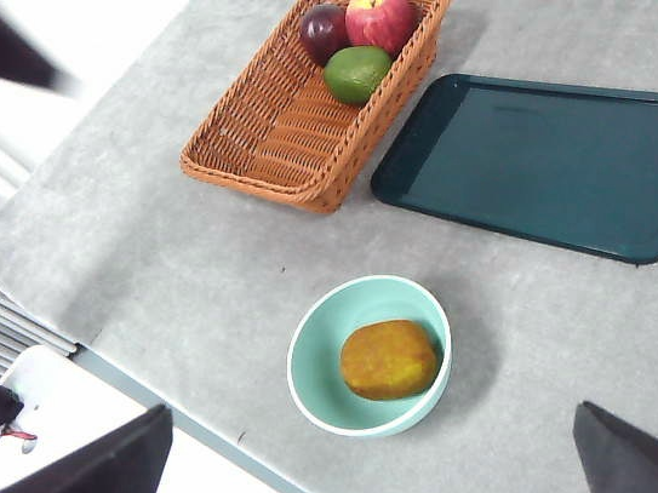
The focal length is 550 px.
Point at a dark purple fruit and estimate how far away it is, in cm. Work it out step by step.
Location: (325, 29)
Opposite edges: (301, 37), (346, 32)
Apparent size = sqrt((346 - 301)^2 + (37 - 32)^2) = 45 px
True size ≈ 5.1 cm
Depth = focal length * true size / apparent size = 550 * 5.1 / 45 = 62.3 cm
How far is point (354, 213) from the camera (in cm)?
51.8
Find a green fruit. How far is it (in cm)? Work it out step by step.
Location: (358, 72)
Opposite edges: (335, 99), (372, 46)
Apparent size = sqrt((372 - 335)^2 + (99 - 46)^2) = 65 px
True size ≈ 6.1 cm
Depth = focal length * true size / apparent size = 550 * 6.1 / 65 = 51.6 cm
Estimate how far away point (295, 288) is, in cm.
49.8
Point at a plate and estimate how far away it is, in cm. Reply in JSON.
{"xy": [545, 162], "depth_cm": 46.6}
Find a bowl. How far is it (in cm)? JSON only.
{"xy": [310, 374], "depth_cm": 40.4}
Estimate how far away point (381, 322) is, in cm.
40.4
